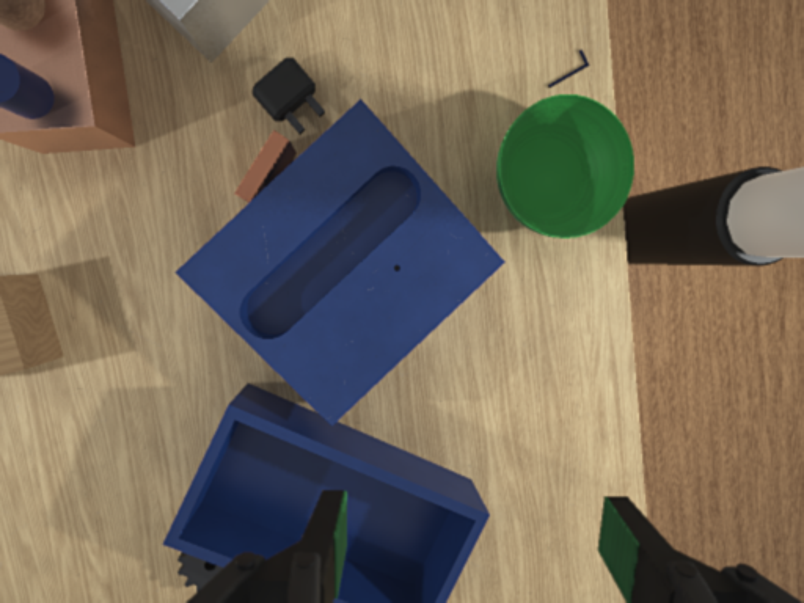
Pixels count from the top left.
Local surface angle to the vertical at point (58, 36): 90 degrees
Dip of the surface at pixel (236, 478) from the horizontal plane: 0 degrees
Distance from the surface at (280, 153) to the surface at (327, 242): 3 inches
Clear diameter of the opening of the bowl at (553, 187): 4 inches
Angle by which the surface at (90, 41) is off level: 90 degrees
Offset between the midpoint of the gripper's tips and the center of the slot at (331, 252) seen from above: 4 inches
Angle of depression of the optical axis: 82 degrees
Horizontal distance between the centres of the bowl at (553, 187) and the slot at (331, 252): 8 inches
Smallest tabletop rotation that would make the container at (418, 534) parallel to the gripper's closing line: 25 degrees
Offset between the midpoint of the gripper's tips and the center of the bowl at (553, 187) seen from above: 8 inches
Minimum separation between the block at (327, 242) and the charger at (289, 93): 1 inch
